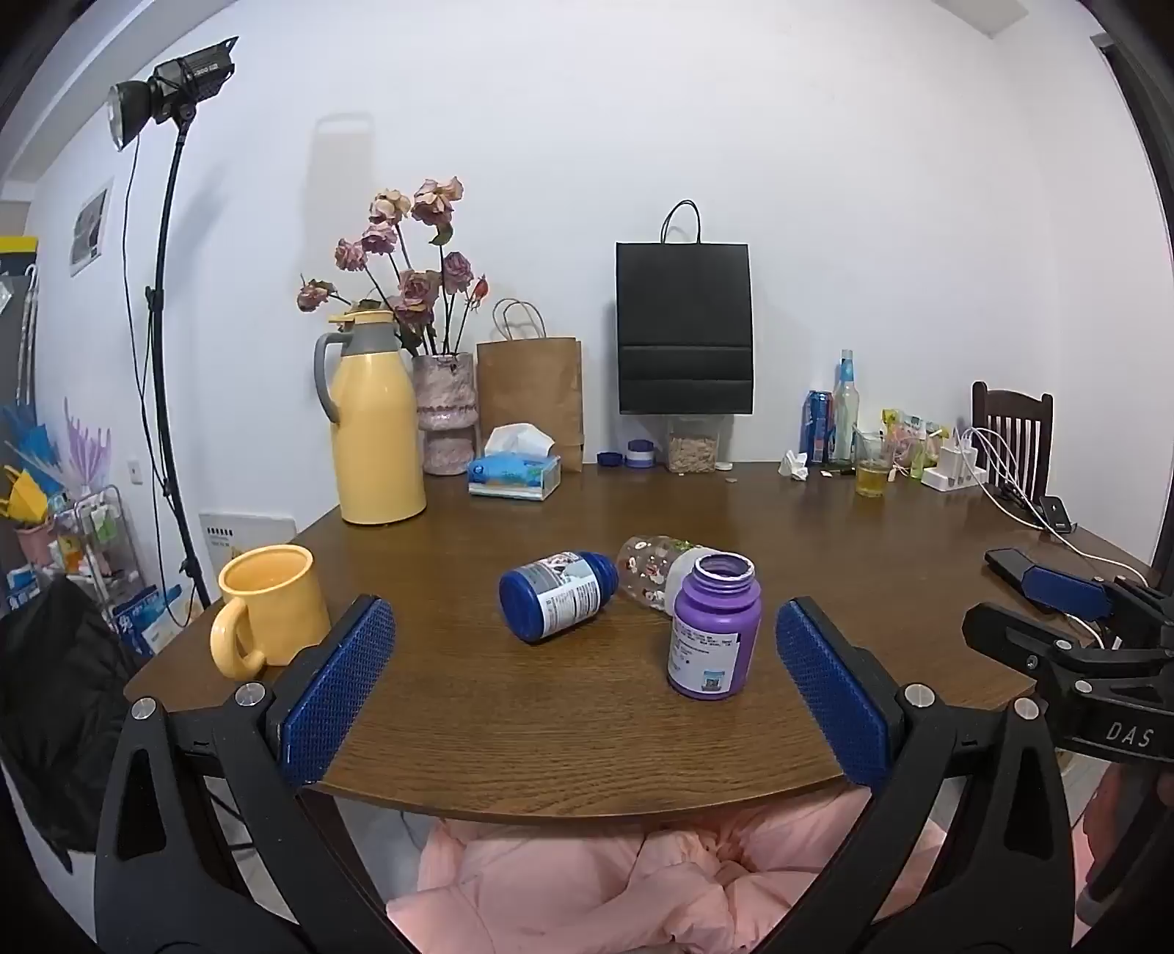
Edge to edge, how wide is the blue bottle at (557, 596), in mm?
63 mm
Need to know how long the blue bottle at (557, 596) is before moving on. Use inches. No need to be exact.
4 in
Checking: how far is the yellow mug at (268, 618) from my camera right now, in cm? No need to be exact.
28 cm
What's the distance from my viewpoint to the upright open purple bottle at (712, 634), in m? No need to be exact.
0.27 m
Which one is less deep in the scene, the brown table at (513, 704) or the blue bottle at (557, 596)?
the brown table
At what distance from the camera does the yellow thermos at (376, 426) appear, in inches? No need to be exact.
23 in
